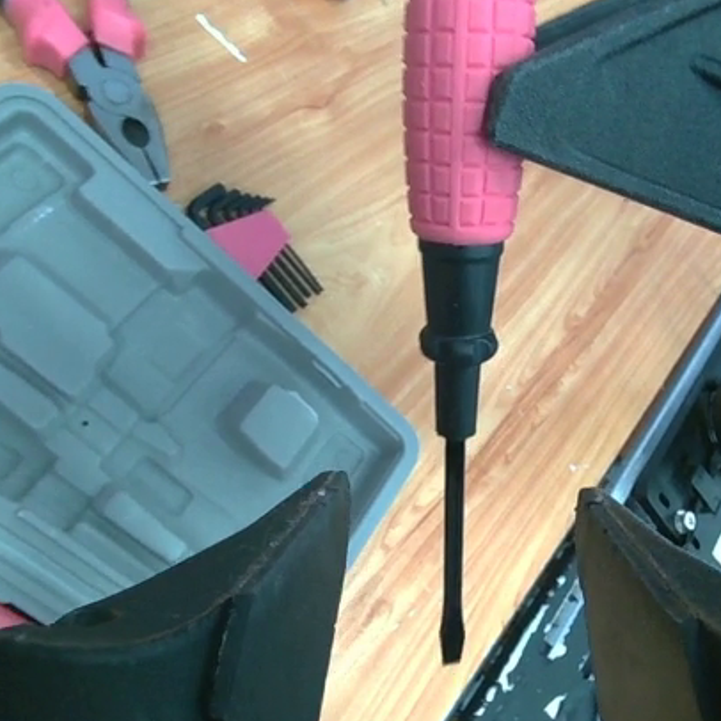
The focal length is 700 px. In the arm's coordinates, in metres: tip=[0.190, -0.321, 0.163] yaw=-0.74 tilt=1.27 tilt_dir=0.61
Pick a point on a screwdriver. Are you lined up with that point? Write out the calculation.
Screwdriver: pixel (471, 25)
Where the gripper would land if it went straight down: (237, 559)
Error right in the picture ≈ -0.036 m (as if seen from straight overhead; perspective puts the point's pixel right of the landing spot)
Error up in the picture ≈ 0.060 m
Picture right, in the arm's axes = (cos(yaw), sin(yaw)) = (cos(-0.74), sin(-0.74)) = (0.738, -0.674)
Picture up, in the arm's axes = (-sin(yaw), cos(yaw)) = (0.674, 0.738)
Move = error right × picture right + error up × picture up = -0.036 × (0.738, -0.674) + 0.060 × (0.674, 0.738) = (0.014, 0.069) m
Target = tip + move = (0.190, -0.321) + (0.014, 0.069) = (0.204, -0.252) m
Distance to move = √(0.014² + 0.069²) = 0.070 m
Lined up (within 0.02 m)? 0.070 ≥ 0.02, so no
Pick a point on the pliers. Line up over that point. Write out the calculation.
Pliers: pixel (95, 57)
Where the gripper would land if it went straight down: (237, 559)
Error right in the picture ≈ -0.086 m
Error up in the picture ≈ 0.182 m
Picture right, in the arm's axes = (cos(yaw), sin(yaw)) = (cos(-0.74), sin(-0.74)) = (0.738, -0.674)
Picture up, in the arm's axes = (-sin(yaw), cos(yaw)) = (0.674, 0.738)
Move = error right × picture right + error up × picture up = -0.086 × (0.738, -0.674) + 0.182 × (0.674, 0.738) = (0.059, 0.192) m
Target = tip + move = (0.190, -0.321) + (0.059, 0.192) = (0.249, -0.129) m
Distance to move = √(0.059² + 0.192²) = 0.201 m
Lined up before the move (within 0.02 m)? 0.201 ≥ 0.02, so no
